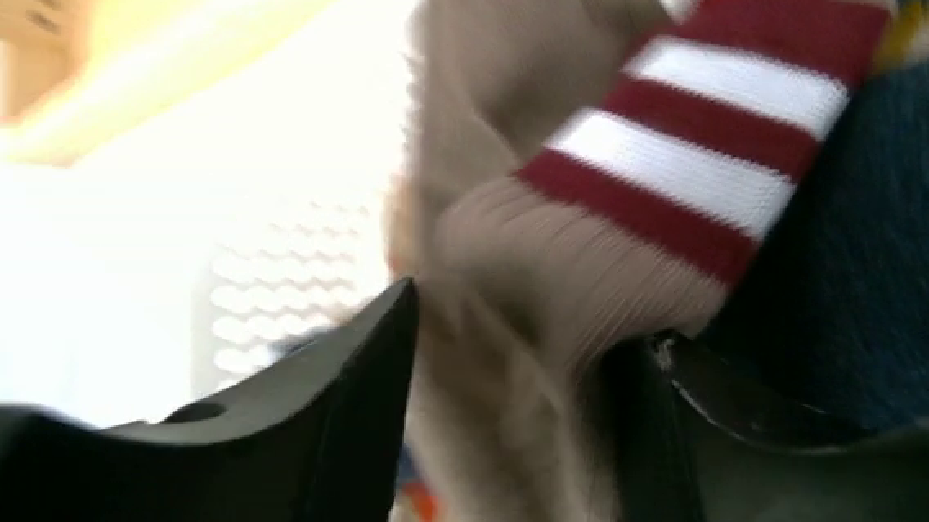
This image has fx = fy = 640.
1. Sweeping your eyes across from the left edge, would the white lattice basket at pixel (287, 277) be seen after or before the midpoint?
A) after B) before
B) before
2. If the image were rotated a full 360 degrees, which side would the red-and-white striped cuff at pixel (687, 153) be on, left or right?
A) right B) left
A) right
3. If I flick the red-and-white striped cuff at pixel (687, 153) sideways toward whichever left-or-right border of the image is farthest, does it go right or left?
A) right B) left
B) left
